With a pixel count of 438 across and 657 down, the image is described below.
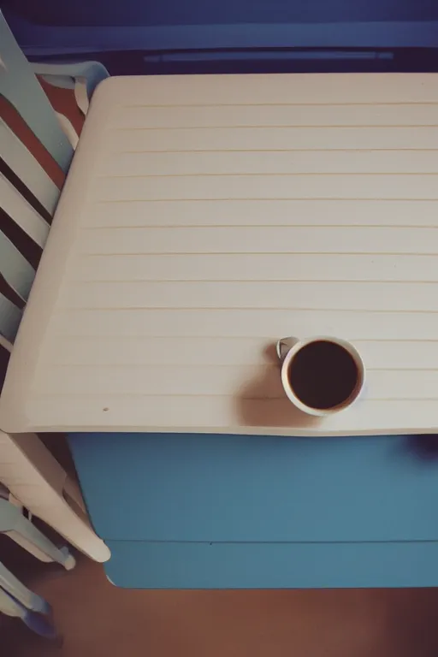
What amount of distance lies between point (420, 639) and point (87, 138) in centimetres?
104

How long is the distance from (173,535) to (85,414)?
0.83 feet

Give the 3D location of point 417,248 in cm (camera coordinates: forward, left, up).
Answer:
(66, -22, 9)

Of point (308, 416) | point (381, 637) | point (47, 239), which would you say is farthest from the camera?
point (381, 637)

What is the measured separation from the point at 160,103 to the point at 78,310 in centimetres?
31

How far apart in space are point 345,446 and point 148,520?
0.88ft

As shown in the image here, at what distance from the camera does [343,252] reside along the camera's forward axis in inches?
25.9

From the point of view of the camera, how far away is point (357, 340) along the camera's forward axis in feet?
1.98

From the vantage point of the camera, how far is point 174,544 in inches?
30.9

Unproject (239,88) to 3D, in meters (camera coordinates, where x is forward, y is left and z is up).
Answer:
(0.77, -0.03, 0.31)

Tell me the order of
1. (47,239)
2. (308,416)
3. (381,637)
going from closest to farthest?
(308,416) < (47,239) < (381,637)

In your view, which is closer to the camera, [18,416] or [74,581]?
[18,416]

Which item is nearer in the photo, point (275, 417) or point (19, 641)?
point (275, 417)

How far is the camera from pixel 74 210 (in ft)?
2.33

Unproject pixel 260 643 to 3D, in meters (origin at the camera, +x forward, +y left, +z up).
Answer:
(1.12, -0.08, -0.59)

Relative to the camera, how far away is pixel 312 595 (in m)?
1.16

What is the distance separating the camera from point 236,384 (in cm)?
59

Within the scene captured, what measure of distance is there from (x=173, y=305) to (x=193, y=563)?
1.28 feet

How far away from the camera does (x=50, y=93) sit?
1.05m

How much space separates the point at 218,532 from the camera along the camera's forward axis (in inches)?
29.5

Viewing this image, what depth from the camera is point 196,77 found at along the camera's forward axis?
0.79m

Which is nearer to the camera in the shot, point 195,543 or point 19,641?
point 195,543

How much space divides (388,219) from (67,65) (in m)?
0.47
